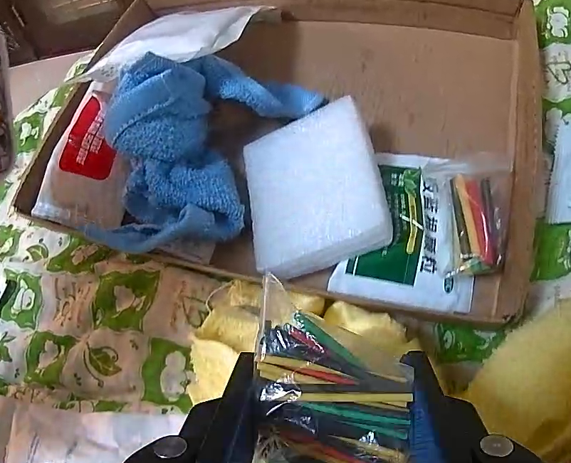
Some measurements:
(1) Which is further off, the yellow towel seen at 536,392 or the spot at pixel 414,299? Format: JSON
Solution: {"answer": "spot at pixel 414,299"}
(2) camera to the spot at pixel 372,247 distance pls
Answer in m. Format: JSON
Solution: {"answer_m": 0.201}
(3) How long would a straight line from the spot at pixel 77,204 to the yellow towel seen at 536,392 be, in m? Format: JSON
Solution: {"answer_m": 0.263}
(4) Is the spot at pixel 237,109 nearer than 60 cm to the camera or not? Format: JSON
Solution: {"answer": true}
